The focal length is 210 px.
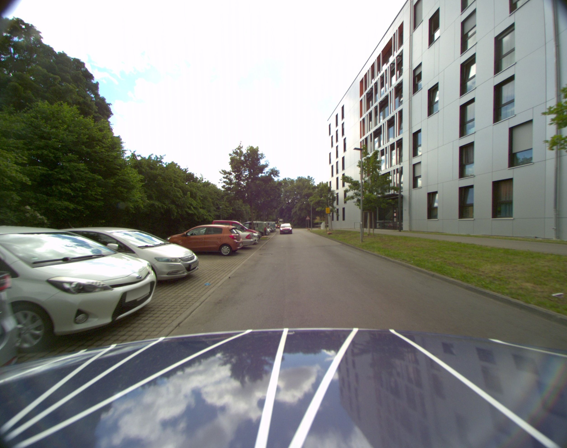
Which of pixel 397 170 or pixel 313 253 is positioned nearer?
pixel 313 253

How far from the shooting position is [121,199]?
1294 cm

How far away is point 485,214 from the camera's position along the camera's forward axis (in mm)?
12499

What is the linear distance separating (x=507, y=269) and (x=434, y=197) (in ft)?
43.4

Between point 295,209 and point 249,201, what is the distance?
164ft

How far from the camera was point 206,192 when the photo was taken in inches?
1198

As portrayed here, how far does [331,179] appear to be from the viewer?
3978cm

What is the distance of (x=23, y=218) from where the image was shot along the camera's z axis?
8.57 meters

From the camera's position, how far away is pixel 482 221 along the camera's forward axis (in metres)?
12.6

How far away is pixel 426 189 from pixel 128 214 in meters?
23.2

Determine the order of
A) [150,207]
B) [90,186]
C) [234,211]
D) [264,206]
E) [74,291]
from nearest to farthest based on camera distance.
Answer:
[74,291] → [90,186] → [150,207] → [234,211] → [264,206]

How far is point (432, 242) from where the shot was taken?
10221mm

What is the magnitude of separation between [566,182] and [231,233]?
606 inches

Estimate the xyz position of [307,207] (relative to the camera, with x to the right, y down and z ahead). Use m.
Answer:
(7.73, -5.28, 66.73)

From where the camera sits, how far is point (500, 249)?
7.61 m

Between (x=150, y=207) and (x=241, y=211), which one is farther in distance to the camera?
(x=241, y=211)

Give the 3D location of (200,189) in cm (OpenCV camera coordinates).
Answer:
(-1076, -450, 2708)

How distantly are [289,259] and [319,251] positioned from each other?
3.01m

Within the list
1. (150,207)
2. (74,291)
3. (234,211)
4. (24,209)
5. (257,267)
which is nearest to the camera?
(74,291)

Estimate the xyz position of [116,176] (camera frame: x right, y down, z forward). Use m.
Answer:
(-10.21, -2.88, 12.81)

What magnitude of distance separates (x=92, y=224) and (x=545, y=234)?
24527 mm

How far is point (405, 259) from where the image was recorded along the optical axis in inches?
309

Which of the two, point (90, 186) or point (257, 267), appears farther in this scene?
point (90, 186)
